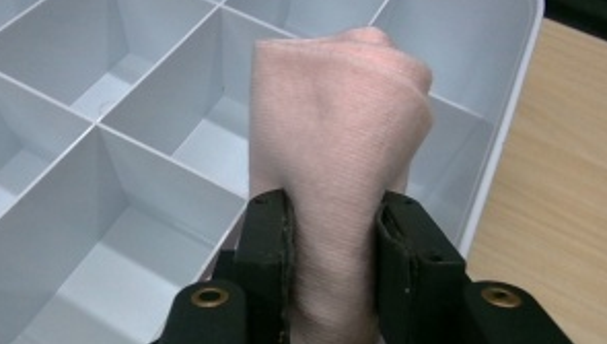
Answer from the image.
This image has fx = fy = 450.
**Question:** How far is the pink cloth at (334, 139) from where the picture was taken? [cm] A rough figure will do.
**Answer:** 9cm

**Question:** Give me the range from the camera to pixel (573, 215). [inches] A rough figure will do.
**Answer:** 9in

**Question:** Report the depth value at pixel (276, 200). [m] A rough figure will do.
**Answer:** 0.09m

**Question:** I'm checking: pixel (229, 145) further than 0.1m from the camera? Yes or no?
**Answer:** yes

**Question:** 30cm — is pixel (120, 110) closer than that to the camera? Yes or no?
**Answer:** yes

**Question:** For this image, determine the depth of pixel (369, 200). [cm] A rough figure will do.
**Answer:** 9cm

